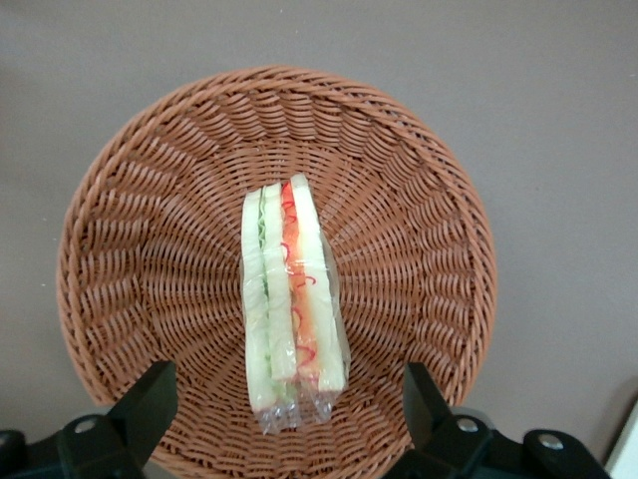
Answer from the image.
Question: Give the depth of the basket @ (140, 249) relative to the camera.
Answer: 29.4 cm.

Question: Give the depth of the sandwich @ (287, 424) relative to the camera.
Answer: 20.0 cm.

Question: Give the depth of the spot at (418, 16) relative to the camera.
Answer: 29.5 cm.

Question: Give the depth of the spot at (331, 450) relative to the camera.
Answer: 28.4 cm.

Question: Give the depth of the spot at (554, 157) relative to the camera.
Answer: 30.6 cm.

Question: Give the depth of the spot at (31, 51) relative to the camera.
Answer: 29.2 cm.

